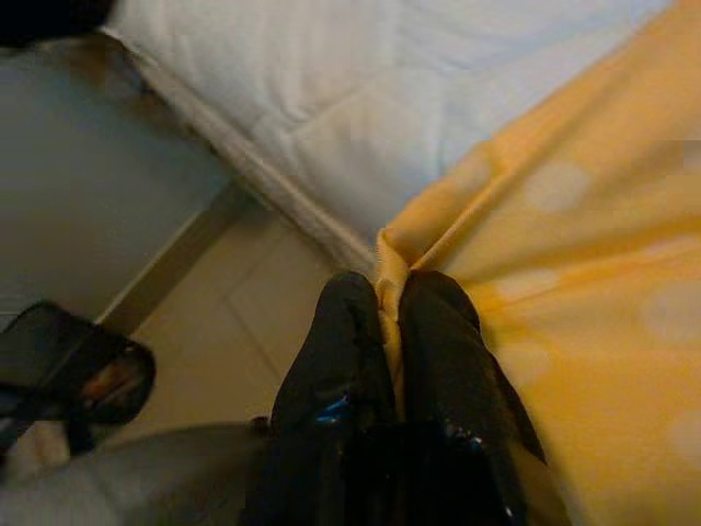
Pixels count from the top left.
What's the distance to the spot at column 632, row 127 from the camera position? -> 8.7 centimetres.
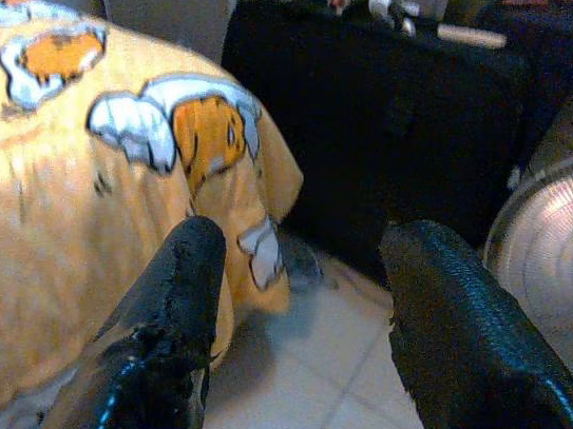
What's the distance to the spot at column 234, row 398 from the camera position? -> 86.4 centimetres.
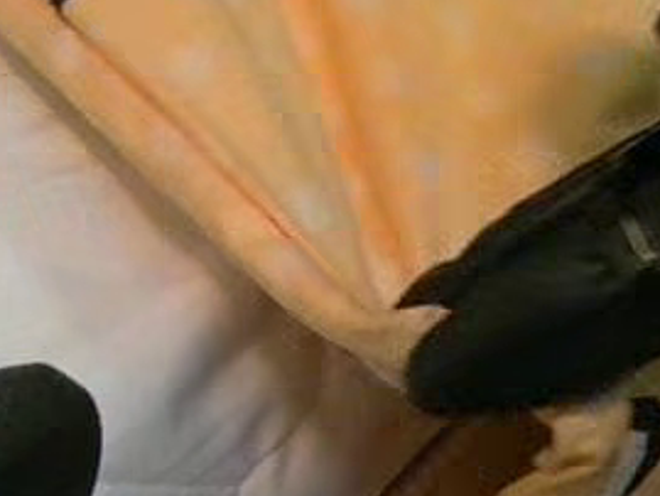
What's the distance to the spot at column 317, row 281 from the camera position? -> 20.0 centimetres.
